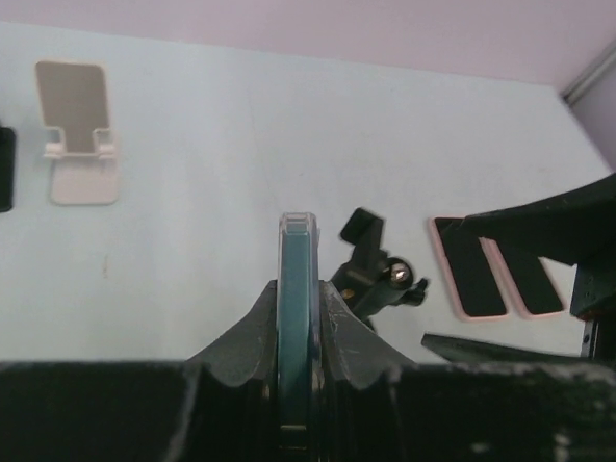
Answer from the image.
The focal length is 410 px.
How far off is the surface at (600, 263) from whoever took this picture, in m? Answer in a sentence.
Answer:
The distance between the lens and the surface at (600, 263) is 0.239 m.
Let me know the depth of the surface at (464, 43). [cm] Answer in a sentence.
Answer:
Along the camera's viewing axis, the surface at (464, 43) is 72.9 cm out.
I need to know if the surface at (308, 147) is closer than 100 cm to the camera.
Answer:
yes
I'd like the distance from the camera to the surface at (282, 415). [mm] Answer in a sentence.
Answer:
The range from the camera to the surface at (282, 415) is 92 mm.
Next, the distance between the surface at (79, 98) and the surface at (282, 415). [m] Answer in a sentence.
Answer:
Going straight from the surface at (79, 98) to the surface at (282, 415) covers 0.421 m.
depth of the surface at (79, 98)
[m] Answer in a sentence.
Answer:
Measured from the camera, the surface at (79, 98) is 0.403 m away.
